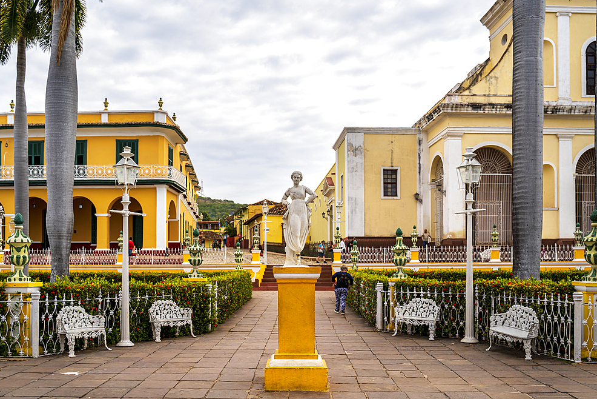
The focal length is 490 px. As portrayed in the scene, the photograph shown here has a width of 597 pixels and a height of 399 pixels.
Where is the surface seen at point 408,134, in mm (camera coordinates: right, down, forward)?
(5986, -3492, 26335)

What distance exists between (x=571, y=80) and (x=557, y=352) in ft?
68.3

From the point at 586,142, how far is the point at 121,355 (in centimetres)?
2402

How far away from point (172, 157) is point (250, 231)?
88.1ft

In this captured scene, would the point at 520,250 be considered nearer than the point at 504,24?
Yes

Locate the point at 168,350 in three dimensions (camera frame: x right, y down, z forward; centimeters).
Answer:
(-213, 247, 794)

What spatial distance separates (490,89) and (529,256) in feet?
53.5

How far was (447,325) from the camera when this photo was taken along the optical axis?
913 cm

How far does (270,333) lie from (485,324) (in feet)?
13.4

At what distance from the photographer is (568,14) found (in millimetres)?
23626

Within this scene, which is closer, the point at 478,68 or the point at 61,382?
the point at 61,382

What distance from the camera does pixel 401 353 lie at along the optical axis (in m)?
7.75

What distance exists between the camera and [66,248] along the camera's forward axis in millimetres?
10568

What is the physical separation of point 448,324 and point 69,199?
8.39 m

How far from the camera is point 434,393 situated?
18.1ft

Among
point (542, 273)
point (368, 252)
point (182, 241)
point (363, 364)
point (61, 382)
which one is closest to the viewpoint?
point (61, 382)

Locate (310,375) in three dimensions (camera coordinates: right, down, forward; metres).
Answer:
(0.14, 2.02, 5.59)

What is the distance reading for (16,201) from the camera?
1555 cm

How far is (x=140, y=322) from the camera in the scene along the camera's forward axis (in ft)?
28.7

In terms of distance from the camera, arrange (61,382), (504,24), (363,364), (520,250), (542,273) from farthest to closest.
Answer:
1. (504,24)
2. (542,273)
3. (520,250)
4. (363,364)
5. (61,382)

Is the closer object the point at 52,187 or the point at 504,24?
the point at 52,187

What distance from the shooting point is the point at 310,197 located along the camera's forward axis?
20.6ft

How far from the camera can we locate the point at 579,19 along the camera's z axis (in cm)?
2389
